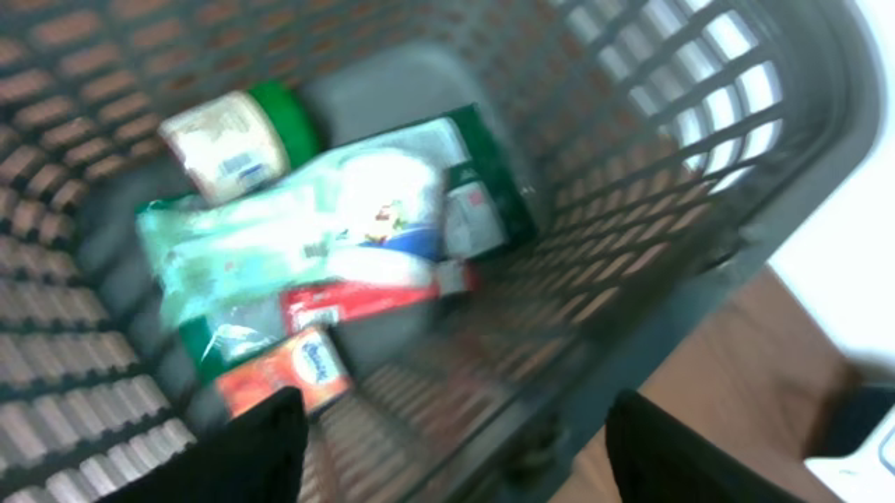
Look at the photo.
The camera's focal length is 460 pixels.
**The distance from the gripper fingertips to the green-lidded jar located at (244, 137) is what? A rough figure will do.**
Approx. 28 cm.

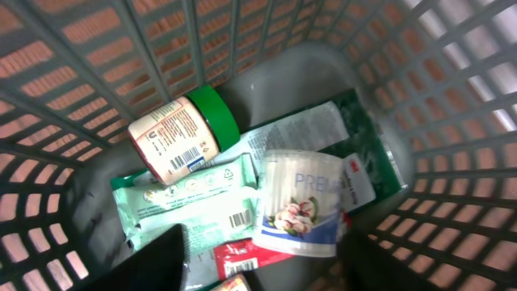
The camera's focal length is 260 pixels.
**The distance from the gripper fingertips to the grey basket located at (102, 57) is what? A rough figure will do.**
Approx. 14 cm.

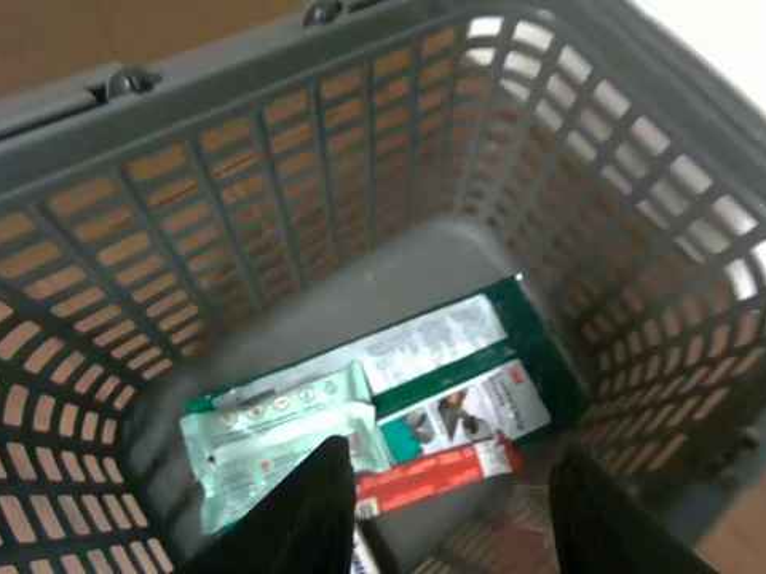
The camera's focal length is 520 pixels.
**The distance from the gripper fingertips to the pale mint packet located at (249, 444) is what? A rough figure will do.**
Approx. 32 cm.

